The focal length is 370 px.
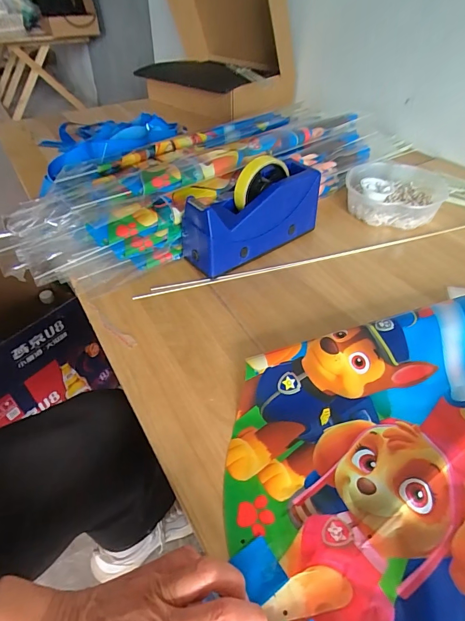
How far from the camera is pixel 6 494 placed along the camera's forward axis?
32.0cm

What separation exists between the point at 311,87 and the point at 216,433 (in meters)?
0.895

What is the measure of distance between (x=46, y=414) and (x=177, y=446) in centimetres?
14.0

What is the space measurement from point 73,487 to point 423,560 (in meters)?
0.294

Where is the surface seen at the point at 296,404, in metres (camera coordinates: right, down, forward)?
(0.061, 0.090, 0.355)

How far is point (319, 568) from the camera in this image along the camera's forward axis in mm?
258

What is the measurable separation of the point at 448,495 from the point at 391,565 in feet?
0.247

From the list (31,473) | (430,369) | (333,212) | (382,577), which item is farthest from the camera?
(333,212)

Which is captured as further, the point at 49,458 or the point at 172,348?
the point at 172,348

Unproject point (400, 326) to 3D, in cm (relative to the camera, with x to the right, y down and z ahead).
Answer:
(18.2, 1.8, 40.1)

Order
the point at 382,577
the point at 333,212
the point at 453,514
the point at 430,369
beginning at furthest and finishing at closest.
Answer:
the point at 333,212, the point at 430,369, the point at 453,514, the point at 382,577

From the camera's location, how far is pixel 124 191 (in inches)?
18.90

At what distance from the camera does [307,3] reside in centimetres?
80.3

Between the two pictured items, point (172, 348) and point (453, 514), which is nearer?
point (453, 514)

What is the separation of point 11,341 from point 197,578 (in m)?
0.601

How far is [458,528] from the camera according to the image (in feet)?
0.907

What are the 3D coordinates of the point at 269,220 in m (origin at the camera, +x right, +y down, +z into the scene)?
(0.049, -0.121, 0.496)

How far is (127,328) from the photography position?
43.7cm

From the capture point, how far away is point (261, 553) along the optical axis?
0.268 metres

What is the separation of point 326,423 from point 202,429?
4.54 inches

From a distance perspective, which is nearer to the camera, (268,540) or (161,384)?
(268,540)

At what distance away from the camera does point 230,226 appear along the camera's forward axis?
0.461 metres

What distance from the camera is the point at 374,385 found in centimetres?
37.2
